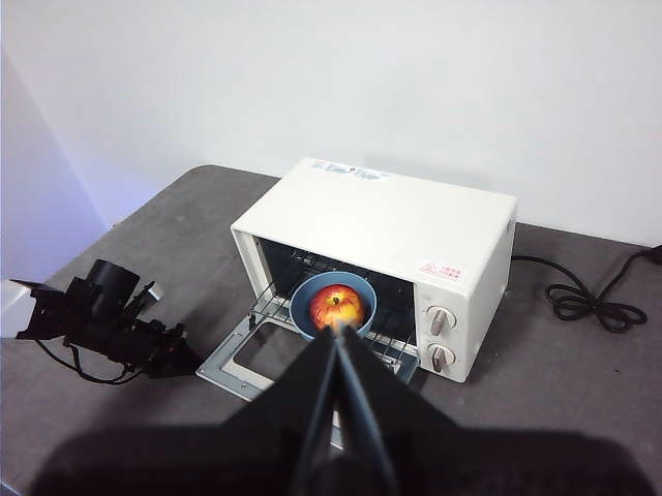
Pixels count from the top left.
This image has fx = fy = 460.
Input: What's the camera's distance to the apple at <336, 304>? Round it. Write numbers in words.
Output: Sixty-two centimetres
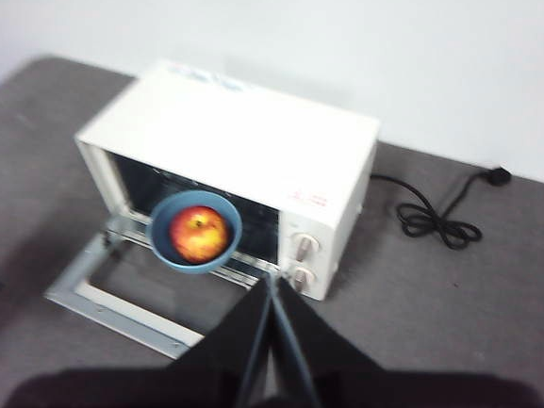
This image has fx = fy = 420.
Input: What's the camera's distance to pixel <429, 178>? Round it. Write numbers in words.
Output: Eighty-one centimetres
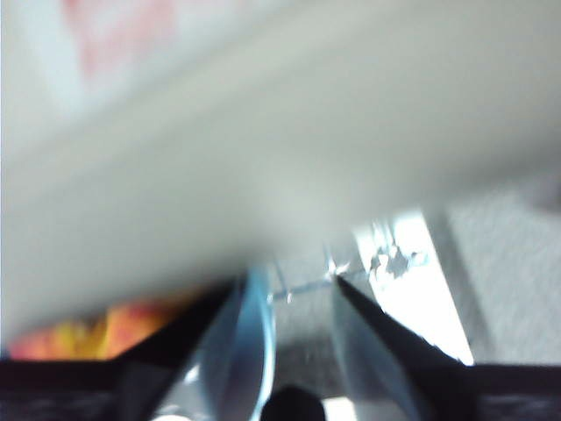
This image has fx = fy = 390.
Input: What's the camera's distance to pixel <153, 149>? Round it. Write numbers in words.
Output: Twelve centimetres
